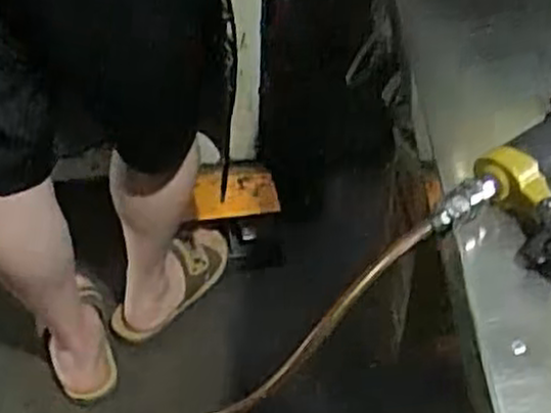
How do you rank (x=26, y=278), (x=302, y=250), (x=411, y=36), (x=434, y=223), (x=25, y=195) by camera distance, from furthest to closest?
1. (x=302, y=250)
2. (x=411, y=36)
3. (x=26, y=278)
4. (x=25, y=195)
5. (x=434, y=223)

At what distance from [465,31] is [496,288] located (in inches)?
33.92

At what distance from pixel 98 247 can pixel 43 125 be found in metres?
0.222

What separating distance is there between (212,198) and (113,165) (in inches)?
14.13

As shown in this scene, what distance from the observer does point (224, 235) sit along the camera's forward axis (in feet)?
4.765

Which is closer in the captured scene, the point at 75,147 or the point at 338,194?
the point at 75,147

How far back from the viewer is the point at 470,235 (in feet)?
1.818

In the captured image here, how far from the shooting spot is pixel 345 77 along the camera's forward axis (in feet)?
4.726

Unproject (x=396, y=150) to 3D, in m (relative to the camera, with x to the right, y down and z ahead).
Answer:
(0.232, -0.107, 1.509)

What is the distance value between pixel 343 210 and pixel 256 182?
0.175 meters

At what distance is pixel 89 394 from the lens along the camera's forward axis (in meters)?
1.235

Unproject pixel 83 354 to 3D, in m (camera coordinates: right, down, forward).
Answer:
(-0.281, 0.217, 1.206)

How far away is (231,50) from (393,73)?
0.533 meters

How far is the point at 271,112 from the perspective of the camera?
1.507m

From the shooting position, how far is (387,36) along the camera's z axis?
1.348 meters

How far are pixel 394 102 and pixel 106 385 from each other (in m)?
0.703

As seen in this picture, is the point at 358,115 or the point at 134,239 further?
the point at 358,115

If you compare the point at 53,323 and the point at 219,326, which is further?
the point at 219,326

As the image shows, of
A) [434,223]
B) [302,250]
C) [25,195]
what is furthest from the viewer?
[302,250]

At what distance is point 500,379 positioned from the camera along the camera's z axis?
458 mm

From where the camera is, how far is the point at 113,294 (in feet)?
4.331

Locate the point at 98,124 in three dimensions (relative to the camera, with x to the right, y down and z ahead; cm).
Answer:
(-23.8, -11.2, 109.6)

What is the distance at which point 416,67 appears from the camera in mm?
1390
